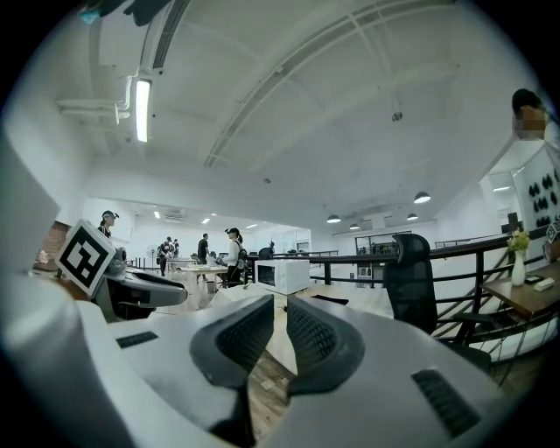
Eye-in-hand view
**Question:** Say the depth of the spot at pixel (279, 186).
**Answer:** 14.3 feet

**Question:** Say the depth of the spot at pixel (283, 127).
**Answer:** 7.6 feet

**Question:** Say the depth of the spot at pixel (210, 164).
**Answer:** 9.9 feet

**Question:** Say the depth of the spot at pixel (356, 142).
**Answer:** 8.2 feet

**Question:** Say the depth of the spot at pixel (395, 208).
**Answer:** 16.1 feet

